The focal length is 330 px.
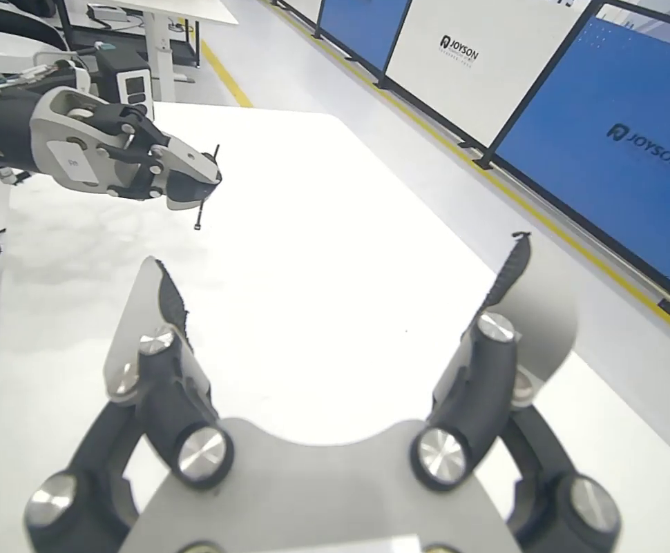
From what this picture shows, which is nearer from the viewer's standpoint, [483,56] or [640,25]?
[640,25]

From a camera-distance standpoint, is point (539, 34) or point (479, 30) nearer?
point (539, 34)

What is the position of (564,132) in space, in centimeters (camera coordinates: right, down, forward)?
(149.0, -93.9, 192.9)

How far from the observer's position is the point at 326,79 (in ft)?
8.468

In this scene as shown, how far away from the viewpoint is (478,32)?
2098 millimetres

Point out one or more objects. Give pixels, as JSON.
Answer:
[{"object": "zip tie", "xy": [201, 215]}]

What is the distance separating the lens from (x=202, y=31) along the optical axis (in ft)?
8.491

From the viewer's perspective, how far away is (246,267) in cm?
37.3

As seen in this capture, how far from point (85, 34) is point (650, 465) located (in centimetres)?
323.1

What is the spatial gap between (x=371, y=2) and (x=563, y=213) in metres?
2.563

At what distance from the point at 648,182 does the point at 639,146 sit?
0.690 ft

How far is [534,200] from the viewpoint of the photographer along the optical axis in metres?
2.163

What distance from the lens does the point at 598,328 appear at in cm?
147.6

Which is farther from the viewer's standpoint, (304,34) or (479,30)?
(304,34)

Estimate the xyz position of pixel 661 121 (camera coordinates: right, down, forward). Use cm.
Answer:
(173.6, -82.8, 157.9)

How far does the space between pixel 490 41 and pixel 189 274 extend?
272.2 cm

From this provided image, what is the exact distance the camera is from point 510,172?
2273mm

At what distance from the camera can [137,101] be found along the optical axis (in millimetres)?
278
